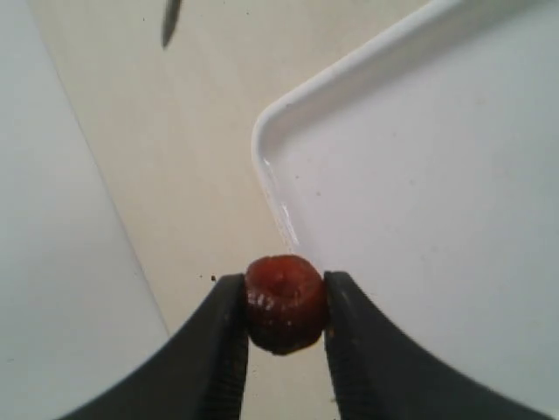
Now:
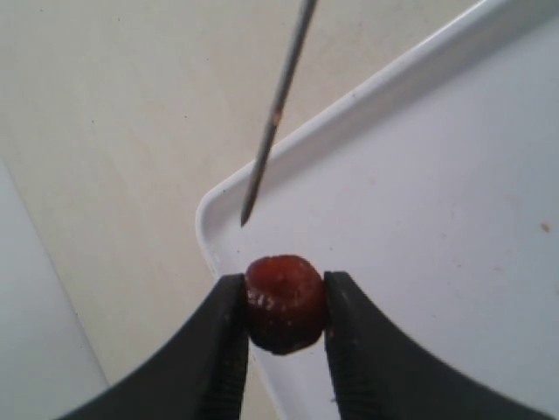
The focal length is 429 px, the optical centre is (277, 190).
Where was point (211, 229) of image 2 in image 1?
[269, 150]
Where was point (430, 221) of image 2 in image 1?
[555, 154]
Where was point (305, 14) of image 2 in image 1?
out of view
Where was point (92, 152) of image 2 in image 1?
[142, 57]
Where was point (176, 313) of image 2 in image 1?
[225, 237]
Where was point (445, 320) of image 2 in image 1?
[553, 276]
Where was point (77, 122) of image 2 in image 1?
[126, 23]
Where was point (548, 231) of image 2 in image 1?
out of view
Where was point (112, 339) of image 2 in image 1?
[159, 256]
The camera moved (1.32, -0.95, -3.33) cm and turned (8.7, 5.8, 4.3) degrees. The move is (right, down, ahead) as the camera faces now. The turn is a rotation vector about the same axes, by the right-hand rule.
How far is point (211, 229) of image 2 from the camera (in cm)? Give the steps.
Same point in image 1: (269, 150)
Lens distortion: small
With the camera's turn undone = (269, 150) rotated by (-8.7, -5.8, -4.3) degrees = (225, 218)
Shift in x = 225 - 211 = 14 px
Pixels from centre = 225 - 277 = -52 px
Depth = (focal length × move right - pixels from centre × move ahead) / shift = (429 × 1.32 - (-52) × (-3.33)) / 14 = (566.28 - 173.16) / 14 = 393.12 / 14 = 28.1 cm
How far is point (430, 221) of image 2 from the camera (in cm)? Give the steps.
Same point in image 1: (555, 154)
Lens distortion: small
With the camera's turn undone = (555, 154) rotated by (-8.7, -5.8, -4.3) degrees = (495, 202)
Shift in x = 495 - 430 = 65 px
Pixels from centre = 495 - 277 = 218 px
Depth = (focal length × move right - pixels from centre × move ahead) / shift = (429 × 1.32 - 218 × (-3.33)) / 65 = (566.28 - (-725.94)) / 65 = 1292.22 / 65 = 19.9 cm
